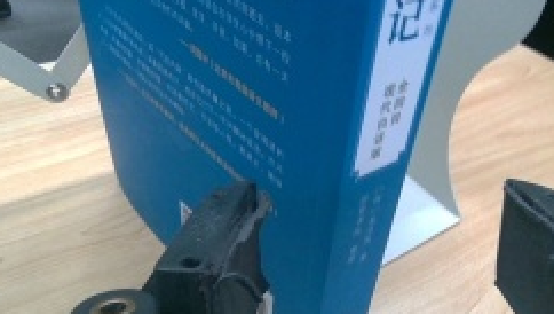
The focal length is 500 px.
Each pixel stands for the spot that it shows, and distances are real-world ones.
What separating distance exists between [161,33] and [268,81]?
6.1 centimetres

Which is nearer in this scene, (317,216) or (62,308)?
(317,216)

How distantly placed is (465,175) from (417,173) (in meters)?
0.043

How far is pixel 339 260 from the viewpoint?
0.490 ft

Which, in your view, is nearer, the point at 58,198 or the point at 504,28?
the point at 504,28

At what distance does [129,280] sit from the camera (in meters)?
0.246

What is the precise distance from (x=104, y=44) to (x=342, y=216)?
0.146 metres

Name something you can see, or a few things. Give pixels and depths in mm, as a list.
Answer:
- upright blue book (301, 88): 124 mm

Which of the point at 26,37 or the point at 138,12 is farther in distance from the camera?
the point at 26,37

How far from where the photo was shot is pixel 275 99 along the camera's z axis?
0.135m

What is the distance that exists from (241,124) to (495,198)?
0.218m

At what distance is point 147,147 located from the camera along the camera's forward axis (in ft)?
0.759

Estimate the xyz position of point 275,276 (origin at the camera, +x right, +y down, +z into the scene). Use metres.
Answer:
(0.000, 0.042, 0.175)

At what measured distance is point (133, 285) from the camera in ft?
0.803

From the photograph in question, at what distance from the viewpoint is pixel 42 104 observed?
359 millimetres

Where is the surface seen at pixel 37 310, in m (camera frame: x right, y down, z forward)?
(-0.108, 0.070, 0.232)

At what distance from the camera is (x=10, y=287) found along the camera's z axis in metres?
0.241

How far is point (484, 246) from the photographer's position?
27.3 cm
